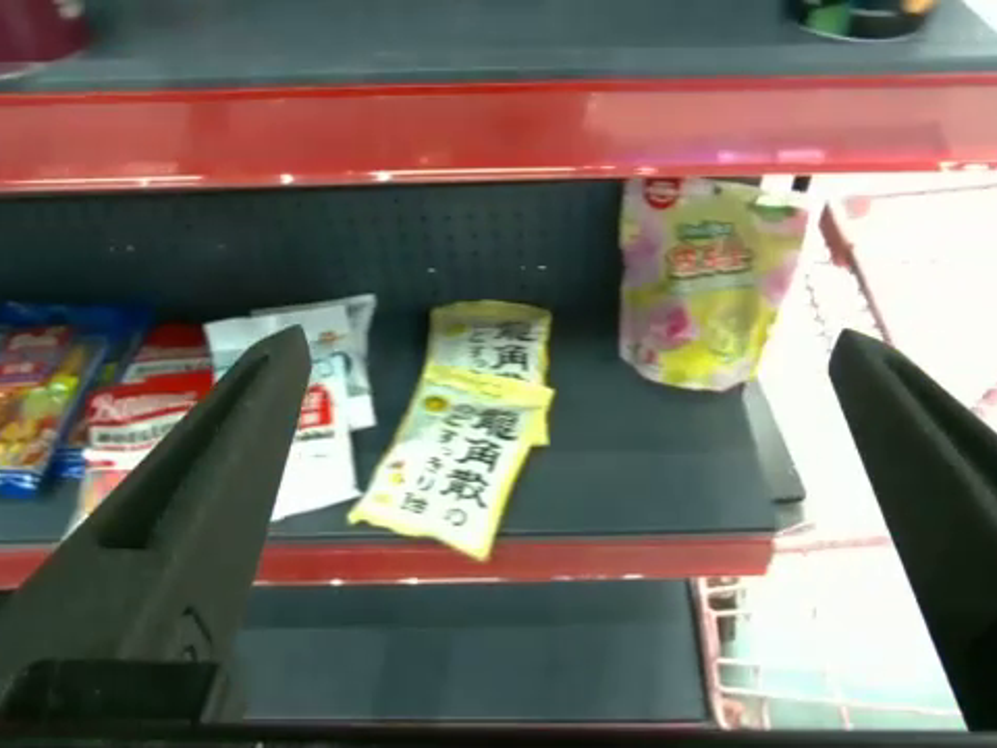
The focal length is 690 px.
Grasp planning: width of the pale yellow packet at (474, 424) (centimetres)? Probably around 12.2 centimetres.
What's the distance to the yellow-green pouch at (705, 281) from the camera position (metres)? 0.645 metres, roughly.
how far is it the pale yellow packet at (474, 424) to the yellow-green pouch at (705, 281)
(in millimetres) Roughly 256 millimetres in a straight line.
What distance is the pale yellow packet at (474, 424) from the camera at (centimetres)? About 65.3 centimetres.
